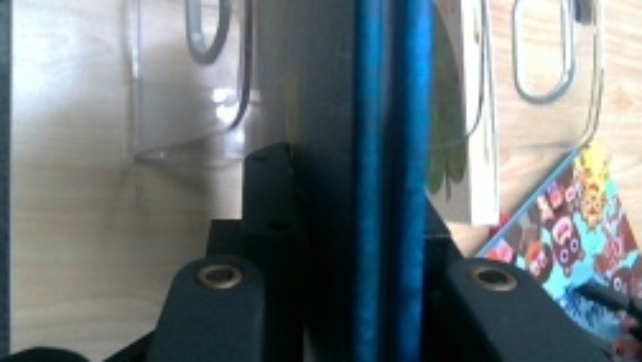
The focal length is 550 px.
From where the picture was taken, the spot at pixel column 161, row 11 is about 339 mm away.
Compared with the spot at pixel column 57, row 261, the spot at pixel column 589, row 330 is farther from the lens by 251 mm.
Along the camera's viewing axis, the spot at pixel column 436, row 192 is 373 mm out.
